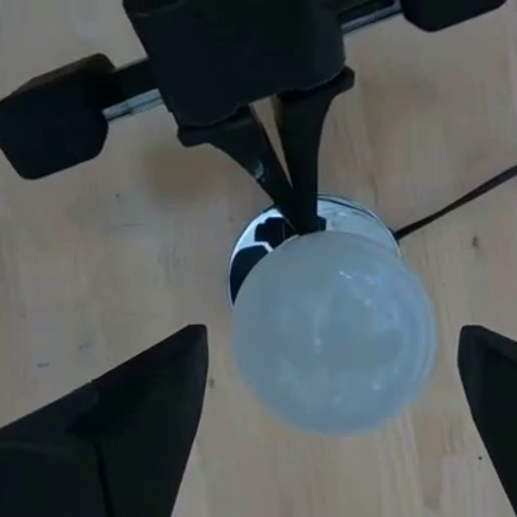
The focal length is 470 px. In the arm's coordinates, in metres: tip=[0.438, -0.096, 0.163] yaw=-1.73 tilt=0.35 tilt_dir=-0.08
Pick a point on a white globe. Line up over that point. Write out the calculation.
White globe: at (335, 320)
Spot straight below the gripper: (326, 328)
Gap right in the image ≈ 0.002 m
Gap up in the image ≈ 0.002 m
Image right, in the arm's axes = (cos(yaw), sin(yaw)) = (cos(-1.73), sin(-1.73)) = (-0.159, -0.987)
Image up, in the arm's axes = (-sin(yaw), cos(yaw)) = (0.987, -0.159)
Move = gap right × image right + gap up × image up = 0.002 × (-0.159, -0.987) + 0.002 × (0.987, -0.159) = (0.002, -0.002) m
New position = tip + move = (0.438, -0.096) + (0.002, -0.002) = (0.440, -0.098) m
Distance to move = √(0.002² + (-0.002)²) = 0.003 m
Lined up to begin with (within 0.02 m)? 0.003 < 0.02, so yes
